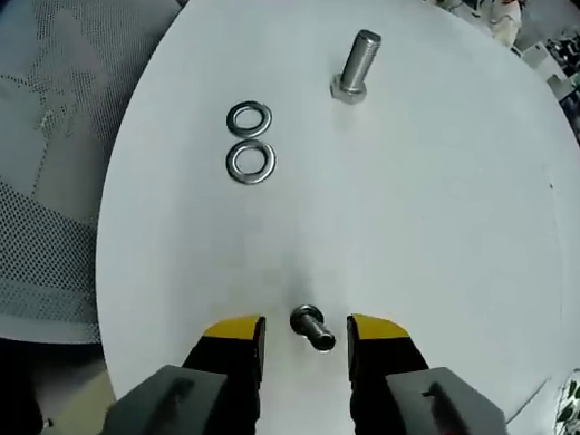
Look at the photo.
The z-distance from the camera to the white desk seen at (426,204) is 6.7 in.
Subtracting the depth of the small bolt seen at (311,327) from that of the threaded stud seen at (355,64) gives 1.1 in.
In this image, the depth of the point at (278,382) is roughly 5.2 in.
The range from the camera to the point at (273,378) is 5.2 in.
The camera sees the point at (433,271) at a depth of 6.2 in.
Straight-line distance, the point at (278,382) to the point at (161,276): 4.3 in.
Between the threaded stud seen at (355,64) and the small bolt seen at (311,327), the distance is 7.4 in.
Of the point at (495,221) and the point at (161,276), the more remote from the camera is the point at (495,221).
